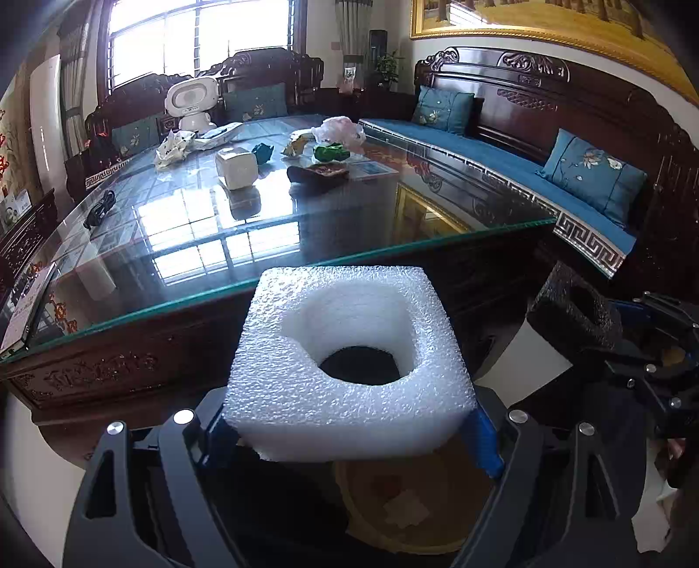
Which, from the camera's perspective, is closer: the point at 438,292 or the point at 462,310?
the point at 438,292

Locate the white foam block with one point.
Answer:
(350, 363)

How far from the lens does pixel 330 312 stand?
123mm

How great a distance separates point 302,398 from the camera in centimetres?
7.8

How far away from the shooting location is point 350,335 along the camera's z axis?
0.14 metres

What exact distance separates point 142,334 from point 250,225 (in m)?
0.15

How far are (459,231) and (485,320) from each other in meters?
0.23

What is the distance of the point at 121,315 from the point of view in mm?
161

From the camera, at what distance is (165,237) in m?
0.25

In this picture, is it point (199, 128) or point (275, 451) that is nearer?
point (275, 451)

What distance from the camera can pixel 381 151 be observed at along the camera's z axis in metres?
0.53

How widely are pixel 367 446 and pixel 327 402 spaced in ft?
0.08

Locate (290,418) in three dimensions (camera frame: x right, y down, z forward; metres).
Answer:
(-0.018, 0.038, 0.073)

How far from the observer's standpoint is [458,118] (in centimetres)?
132.2

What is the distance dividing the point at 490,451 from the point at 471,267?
1.034 feet

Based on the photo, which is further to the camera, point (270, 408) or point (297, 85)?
point (297, 85)

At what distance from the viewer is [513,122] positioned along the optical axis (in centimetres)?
108.8

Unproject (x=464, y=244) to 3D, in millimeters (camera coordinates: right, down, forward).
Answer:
(122, -52, 270)
